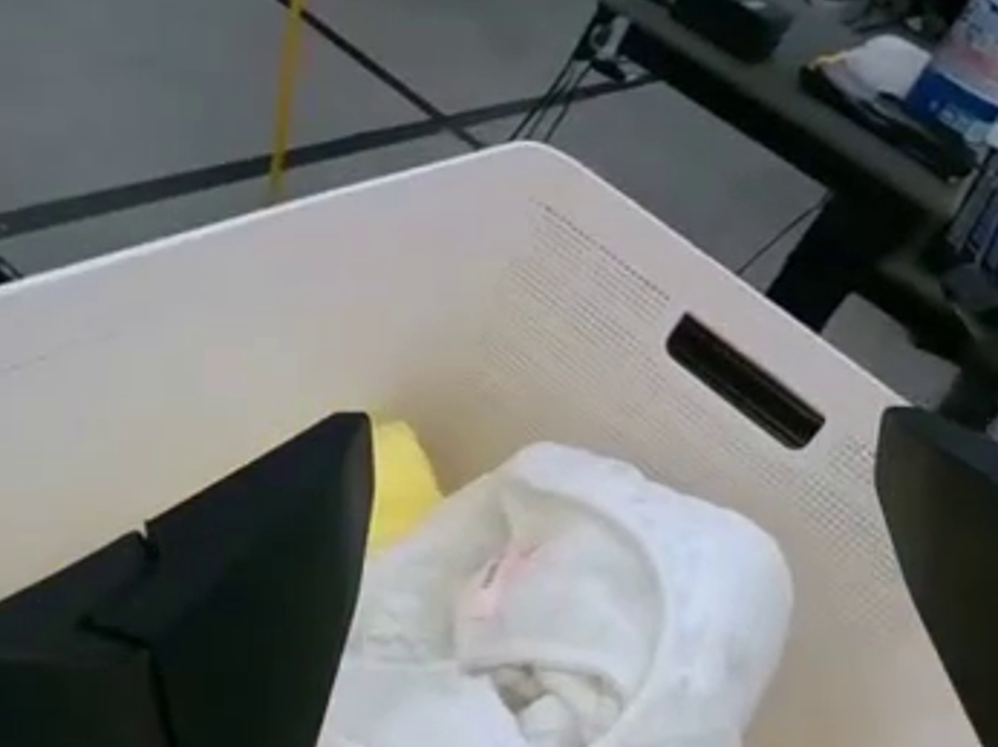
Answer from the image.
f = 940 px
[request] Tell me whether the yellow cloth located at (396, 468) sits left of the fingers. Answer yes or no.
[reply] Yes
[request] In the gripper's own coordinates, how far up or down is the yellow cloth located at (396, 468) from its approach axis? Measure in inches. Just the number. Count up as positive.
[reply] -7.1
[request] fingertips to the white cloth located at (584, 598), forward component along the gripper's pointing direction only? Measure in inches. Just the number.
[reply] 7.3
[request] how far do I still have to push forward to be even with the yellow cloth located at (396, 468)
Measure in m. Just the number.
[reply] 0.290
